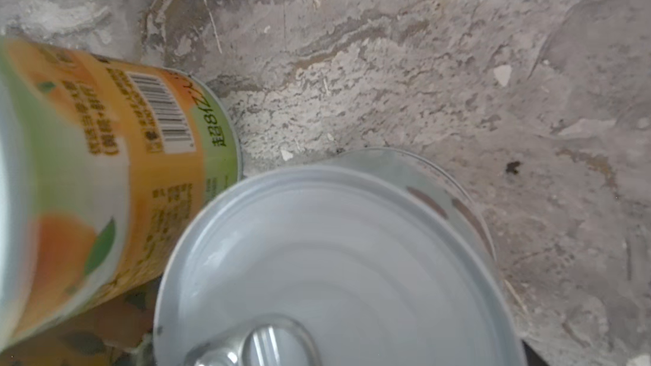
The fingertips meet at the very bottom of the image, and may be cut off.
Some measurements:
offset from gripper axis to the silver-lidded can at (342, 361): 0.3 centimetres to the right and 1.6 centimetres up
